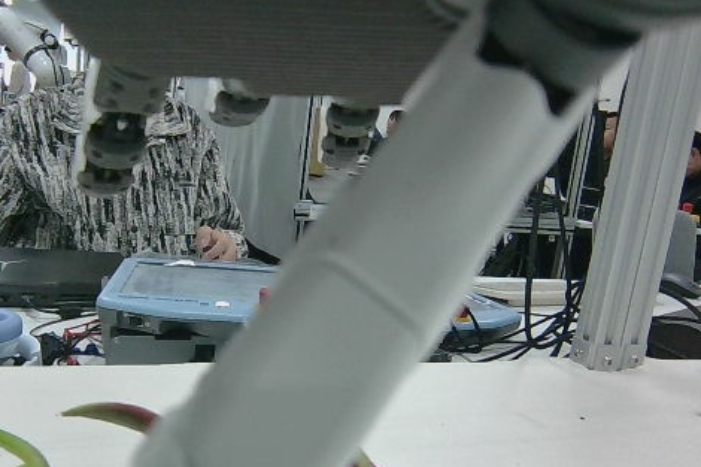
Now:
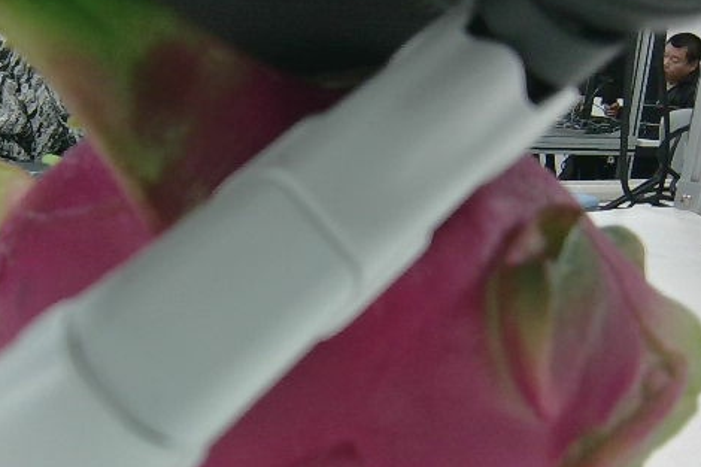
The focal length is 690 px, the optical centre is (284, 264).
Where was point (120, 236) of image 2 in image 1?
out of view
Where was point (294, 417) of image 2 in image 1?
out of view
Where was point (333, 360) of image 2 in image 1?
out of view
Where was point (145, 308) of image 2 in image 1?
out of view
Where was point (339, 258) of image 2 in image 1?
out of view
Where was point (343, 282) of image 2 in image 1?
out of view
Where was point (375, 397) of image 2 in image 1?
out of view
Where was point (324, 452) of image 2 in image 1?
out of view
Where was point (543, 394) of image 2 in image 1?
out of view
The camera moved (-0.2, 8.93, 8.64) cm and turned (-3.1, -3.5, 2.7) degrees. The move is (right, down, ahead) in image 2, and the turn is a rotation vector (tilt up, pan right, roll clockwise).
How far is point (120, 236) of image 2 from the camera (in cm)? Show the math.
Same point in image 1: out of view, so can't triangulate
Depth ≈ 9.2 cm
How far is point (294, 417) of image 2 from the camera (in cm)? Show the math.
Same point in image 1: out of view, so can't triangulate
Depth ≈ 8.6 cm
